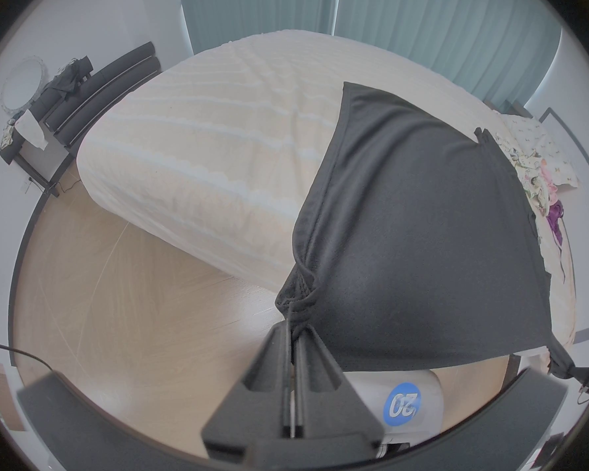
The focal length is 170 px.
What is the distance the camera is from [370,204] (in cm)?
15.8

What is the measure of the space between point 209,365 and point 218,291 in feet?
0.83

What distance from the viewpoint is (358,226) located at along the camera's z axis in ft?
0.50

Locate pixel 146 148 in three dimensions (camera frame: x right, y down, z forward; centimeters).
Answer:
(-22.2, -13.1, 18.9)

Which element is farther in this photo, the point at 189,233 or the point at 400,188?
the point at 189,233

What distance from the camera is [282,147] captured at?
0.19 m

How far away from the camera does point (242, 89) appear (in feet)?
0.83

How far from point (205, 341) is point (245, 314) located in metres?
0.17

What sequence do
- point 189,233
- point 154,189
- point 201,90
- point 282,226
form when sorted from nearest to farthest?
point 282,226, point 154,189, point 189,233, point 201,90

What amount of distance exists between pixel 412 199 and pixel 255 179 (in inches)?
6.87

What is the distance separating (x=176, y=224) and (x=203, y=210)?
0.09 m

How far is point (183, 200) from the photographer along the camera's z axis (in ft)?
0.60

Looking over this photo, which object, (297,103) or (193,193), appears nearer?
(193,193)

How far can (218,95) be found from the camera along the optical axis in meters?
0.24

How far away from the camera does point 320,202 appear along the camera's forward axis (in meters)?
0.15

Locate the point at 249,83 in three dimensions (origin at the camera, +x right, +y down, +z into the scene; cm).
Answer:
(-8.9, -30.4, 26.5)

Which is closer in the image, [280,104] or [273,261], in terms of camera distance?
[273,261]

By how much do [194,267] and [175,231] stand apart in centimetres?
35.4

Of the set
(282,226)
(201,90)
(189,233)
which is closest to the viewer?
(282,226)

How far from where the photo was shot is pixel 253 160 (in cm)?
18.2

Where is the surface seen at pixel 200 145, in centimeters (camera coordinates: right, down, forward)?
(-12.3, -11.8, 19.0)

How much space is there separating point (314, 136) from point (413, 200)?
0.468 ft

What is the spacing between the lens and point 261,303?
0.52 meters
